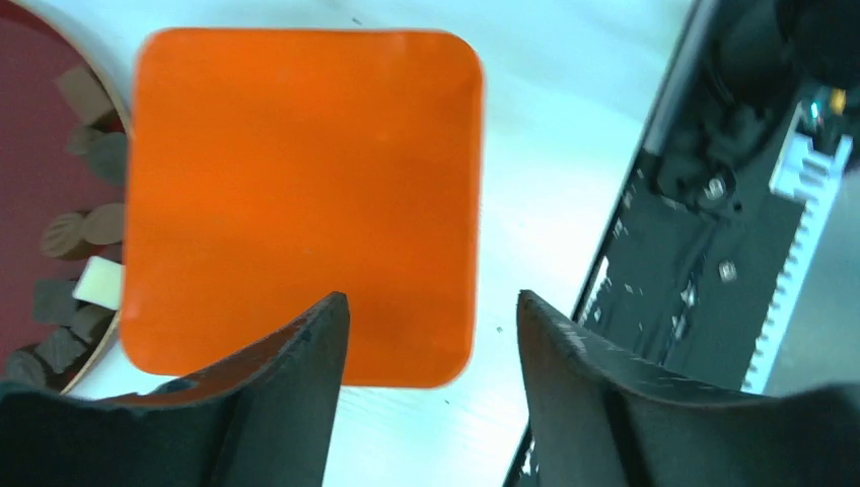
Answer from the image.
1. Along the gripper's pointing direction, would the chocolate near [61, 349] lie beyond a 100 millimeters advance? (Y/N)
N.
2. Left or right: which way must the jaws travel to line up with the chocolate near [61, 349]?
Left, that's it.
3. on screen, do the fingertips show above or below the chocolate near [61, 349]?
The fingertips appear above the chocolate near [61, 349] in the photo.
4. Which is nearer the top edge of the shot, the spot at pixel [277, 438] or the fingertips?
The fingertips are nearer the top of the shot than the spot at pixel [277, 438].
